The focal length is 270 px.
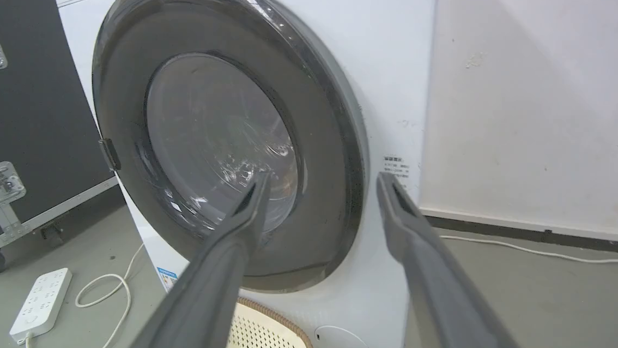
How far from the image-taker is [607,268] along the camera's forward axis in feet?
2.256

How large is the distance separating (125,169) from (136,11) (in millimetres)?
292

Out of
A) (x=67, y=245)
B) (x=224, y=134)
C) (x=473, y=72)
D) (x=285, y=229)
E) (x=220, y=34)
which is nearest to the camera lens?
(x=220, y=34)

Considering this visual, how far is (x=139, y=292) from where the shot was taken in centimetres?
80.9

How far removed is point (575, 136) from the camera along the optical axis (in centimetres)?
65.5

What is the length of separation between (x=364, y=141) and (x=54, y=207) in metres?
1.219

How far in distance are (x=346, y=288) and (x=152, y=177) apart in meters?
0.407

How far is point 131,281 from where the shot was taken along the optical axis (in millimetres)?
850

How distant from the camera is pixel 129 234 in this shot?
108.3cm

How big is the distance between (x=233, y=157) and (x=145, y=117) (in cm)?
17.0

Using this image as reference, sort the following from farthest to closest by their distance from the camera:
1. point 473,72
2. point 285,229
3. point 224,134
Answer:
1. point 473,72
2. point 224,134
3. point 285,229

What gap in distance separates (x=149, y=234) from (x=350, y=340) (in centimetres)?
50.0

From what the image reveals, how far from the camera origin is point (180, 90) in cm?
42.8

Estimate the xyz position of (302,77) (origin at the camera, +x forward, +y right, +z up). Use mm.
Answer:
(277, -7, 101)

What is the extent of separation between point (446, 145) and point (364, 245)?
56.7 centimetres

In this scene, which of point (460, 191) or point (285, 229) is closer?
point (285, 229)

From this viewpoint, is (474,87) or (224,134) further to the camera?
(474,87)

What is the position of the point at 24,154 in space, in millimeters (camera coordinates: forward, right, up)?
(872, -952, 64)

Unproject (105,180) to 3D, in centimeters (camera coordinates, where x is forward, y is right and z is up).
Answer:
(114.2, -86.7, -2.7)

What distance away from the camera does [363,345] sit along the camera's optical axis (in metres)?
0.500

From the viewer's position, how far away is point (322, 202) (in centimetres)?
33.7

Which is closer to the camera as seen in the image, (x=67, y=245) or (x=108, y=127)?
(x=108, y=127)

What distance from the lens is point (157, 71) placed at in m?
0.404
